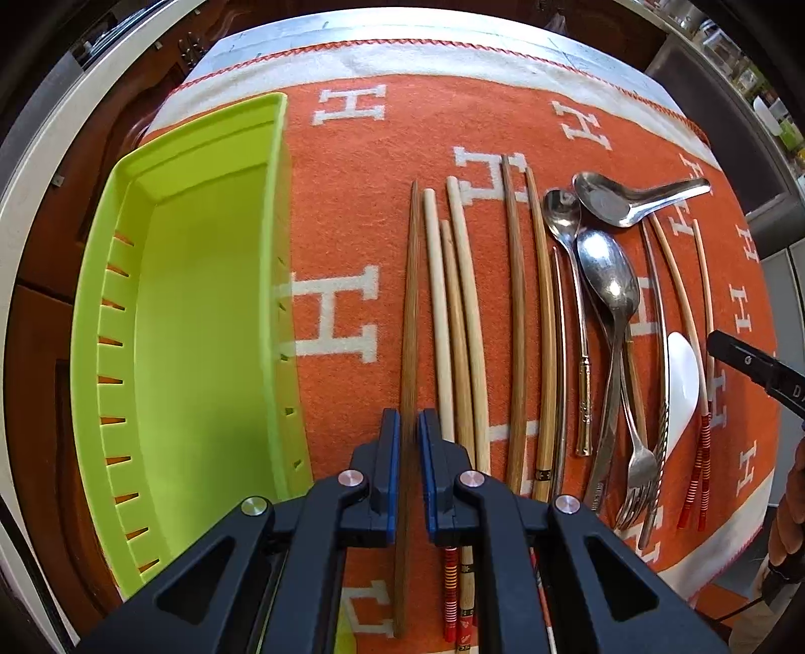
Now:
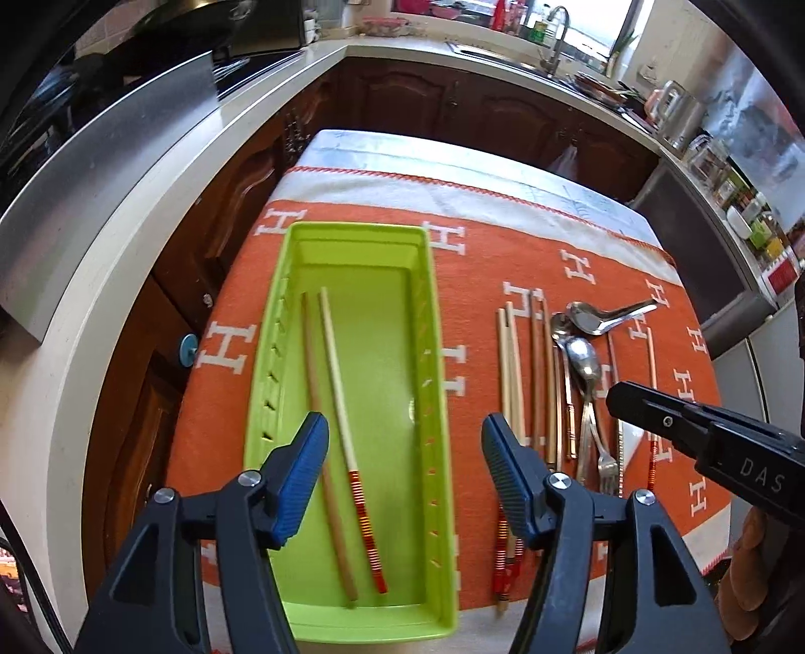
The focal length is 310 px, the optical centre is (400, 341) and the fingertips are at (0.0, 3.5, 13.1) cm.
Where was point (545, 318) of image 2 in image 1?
[533, 199]
